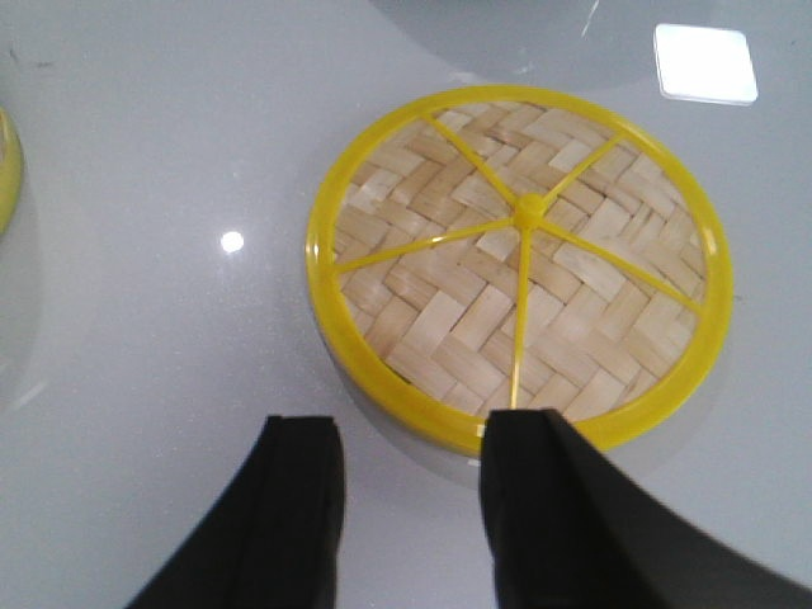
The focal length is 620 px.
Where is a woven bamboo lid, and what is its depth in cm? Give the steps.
Location: (514, 253)
Edge pixels: (309, 278), (728, 258)
Span in pixels = √((728 - 309)² + (278 - 258)²) = 419 px
Physical span ≈ 21.6 cm
Depth = focal length · physical span / span in pixels = 620 · 21.6 / 419 = 32.0 cm
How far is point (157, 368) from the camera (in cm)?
30.5
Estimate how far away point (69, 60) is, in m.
0.390
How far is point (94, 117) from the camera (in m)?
0.371
